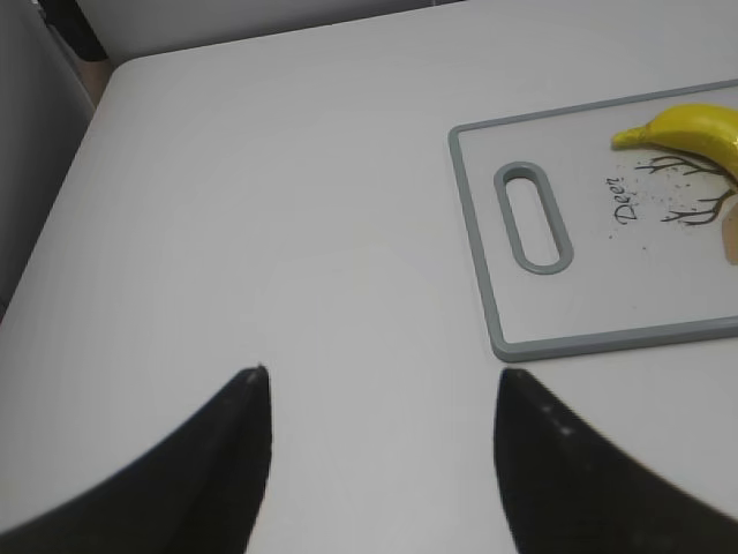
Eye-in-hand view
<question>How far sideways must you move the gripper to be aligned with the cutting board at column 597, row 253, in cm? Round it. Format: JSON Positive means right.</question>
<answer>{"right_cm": 15}</answer>
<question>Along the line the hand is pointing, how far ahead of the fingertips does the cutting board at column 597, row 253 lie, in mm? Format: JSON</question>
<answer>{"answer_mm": 272}</answer>
